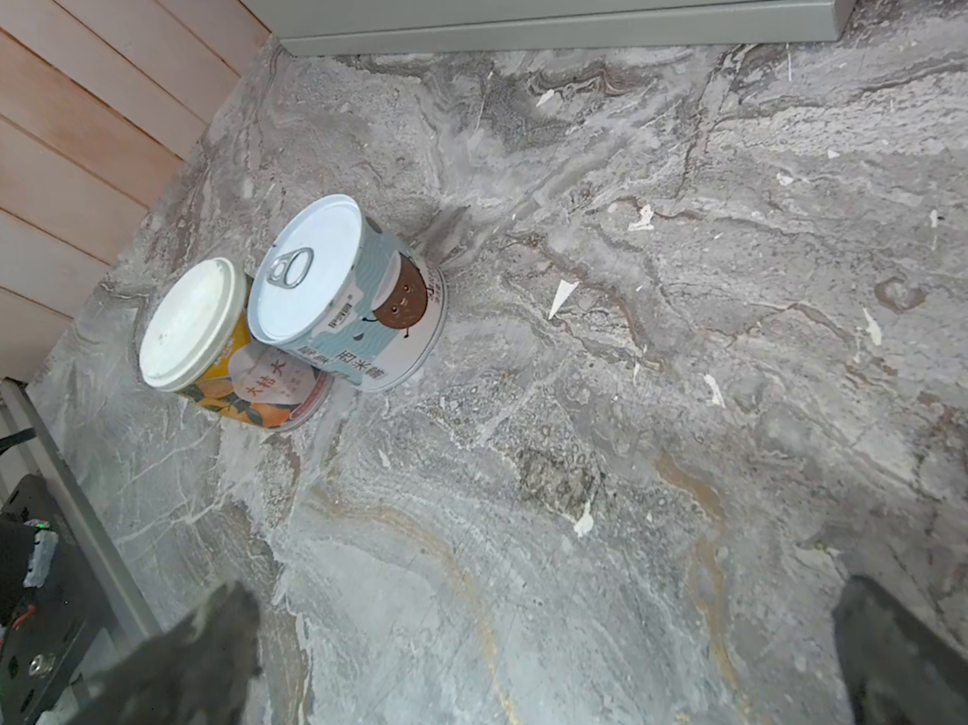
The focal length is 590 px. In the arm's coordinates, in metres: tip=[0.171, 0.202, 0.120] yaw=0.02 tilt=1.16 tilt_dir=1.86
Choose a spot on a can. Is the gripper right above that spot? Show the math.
Can: at (349, 298)
Where the gripper would land: (733, 659)
Error right in the image ≈ -0.127 m
Error up in the image ≈ 0.131 m
Image right, in the arm's axes = (cos(yaw), sin(yaw)) = (cos(0.02), sin(0.02)) = (1.000, 0.020)
Image up, in the arm's axes = (-sin(yaw), cos(yaw)) = (-0.020, 1.000)
Move = error right × image right + error up × image up = -0.127 × (1.000, 0.020) + 0.131 × (-0.020, 1.000) = (-0.130, 0.128) m
New position = tip + move = (0.171, 0.202) + (-0.130, 0.128) = (0.041, 0.330) m
Distance to move = √((-0.130)² + 0.128²) = 0.182 m
Lined up (within 0.02 m)? 0.182 ≥ 0.02, so no
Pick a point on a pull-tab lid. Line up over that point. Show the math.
Pull-tab lid: at (302, 276)
Where the gripper would land: (733, 659)
Error right in the image ≈ -0.152 m
Error up in the image ≈ 0.146 m
Image right, in the arm's axes = (cos(yaw), sin(yaw)) = (cos(0.02), sin(0.02)) = (1.000, 0.020)
Image up, in the arm's axes = (-sin(yaw), cos(yaw)) = (-0.020, 1.000)
Move = error right × image right + error up × image up = -0.152 × (1.000, 0.020) + 0.146 × (-0.020, 1.000) = (-0.155, 0.143) m
New position = tip + move = (0.171, 0.202) + (-0.155, 0.143) = (0.016, 0.345) m
Distance to move = √((-0.155)² + 0.143²) = 0.211 m
Lined up before the move (within 0.02 m)? 0.211 ≥ 0.02, so no
